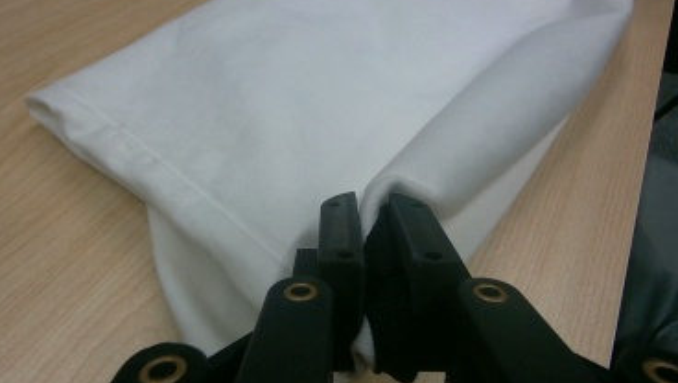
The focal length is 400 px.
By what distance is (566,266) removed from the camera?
0.485 feet

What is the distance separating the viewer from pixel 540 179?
0.173m

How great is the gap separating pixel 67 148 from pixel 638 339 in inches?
15.04

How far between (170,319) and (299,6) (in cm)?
16.5

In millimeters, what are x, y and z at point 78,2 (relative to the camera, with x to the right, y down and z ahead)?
(-152, -110, 228)

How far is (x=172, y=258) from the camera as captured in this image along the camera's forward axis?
0.118 metres

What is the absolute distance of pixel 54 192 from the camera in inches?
5.86

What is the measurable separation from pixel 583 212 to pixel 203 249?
147mm

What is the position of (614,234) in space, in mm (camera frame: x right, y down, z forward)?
(108, 17, 158)

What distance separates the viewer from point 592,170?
0.585 feet

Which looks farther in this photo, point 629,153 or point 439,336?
point 629,153

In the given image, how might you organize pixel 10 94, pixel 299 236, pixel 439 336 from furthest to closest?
1. pixel 10 94
2. pixel 299 236
3. pixel 439 336

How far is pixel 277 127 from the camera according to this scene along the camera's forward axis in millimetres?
159

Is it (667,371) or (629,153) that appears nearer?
(667,371)

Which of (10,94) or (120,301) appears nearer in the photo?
(120,301)

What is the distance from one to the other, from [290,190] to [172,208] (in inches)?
1.48

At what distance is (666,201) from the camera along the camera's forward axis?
12.31 inches

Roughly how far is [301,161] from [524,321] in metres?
0.101

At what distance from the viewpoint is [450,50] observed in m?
0.204

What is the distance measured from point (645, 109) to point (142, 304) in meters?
0.248

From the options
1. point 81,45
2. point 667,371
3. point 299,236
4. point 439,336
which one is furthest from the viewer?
point 81,45

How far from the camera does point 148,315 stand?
0.121 metres

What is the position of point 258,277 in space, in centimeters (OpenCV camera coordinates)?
(-2.3, 2.4, 11.2)
